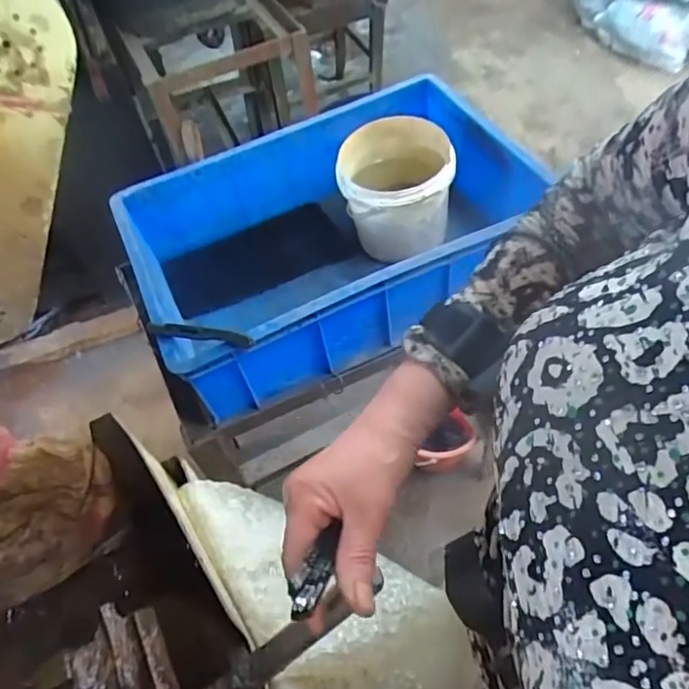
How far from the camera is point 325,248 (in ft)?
3.317

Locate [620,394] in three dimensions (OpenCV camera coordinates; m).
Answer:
(0.100, 0.018, 0.205)

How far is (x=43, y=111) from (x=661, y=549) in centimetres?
125.5

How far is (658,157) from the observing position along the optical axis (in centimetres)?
28.8

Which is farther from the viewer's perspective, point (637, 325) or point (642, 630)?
point (637, 325)

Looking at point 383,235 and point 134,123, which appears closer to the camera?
point 383,235

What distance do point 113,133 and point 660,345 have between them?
4.507 feet

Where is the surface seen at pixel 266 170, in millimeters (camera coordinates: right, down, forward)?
(-120, -269, 867)

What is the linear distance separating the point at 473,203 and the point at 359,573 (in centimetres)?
68.0

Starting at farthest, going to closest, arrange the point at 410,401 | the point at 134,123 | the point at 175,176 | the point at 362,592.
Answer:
the point at 134,123 > the point at 175,176 > the point at 410,401 > the point at 362,592

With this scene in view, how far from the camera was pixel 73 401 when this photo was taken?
1.429m

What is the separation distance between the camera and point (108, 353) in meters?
1.618

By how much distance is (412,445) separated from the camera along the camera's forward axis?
0.351m

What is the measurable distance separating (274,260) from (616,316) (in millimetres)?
828

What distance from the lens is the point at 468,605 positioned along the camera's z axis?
1.043 feet

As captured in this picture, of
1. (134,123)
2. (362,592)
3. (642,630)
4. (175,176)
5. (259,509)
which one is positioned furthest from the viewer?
(134,123)

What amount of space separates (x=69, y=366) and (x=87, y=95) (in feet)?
2.446

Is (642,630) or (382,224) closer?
(642,630)

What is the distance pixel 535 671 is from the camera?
0.192 meters

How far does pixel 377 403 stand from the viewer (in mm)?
357

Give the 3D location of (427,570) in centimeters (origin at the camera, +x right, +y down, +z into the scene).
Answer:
(17.3, 47.3, 118.5)

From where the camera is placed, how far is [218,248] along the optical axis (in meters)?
0.937

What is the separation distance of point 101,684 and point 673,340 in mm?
421
